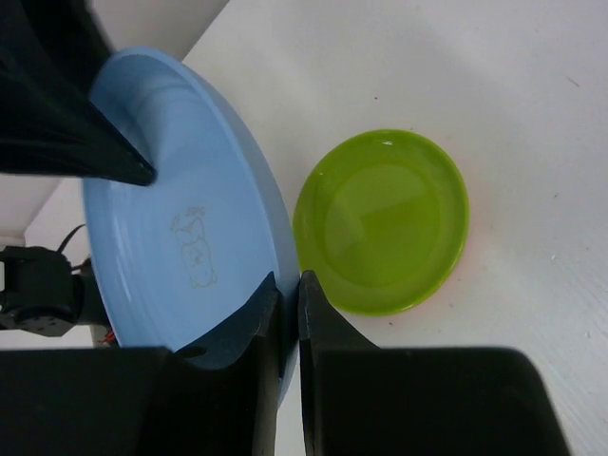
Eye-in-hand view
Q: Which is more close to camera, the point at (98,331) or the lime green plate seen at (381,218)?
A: The lime green plate seen at (381,218) is closer.
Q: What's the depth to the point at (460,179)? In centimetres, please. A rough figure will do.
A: 27 centimetres from the camera.
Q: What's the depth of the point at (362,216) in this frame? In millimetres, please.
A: It's about 317 millimetres away.
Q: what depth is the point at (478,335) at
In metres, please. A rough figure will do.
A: About 0.26 metres from the camera.
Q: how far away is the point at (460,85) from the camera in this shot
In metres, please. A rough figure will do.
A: 0.30 metres from the camera.
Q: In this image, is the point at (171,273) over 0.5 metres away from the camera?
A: no
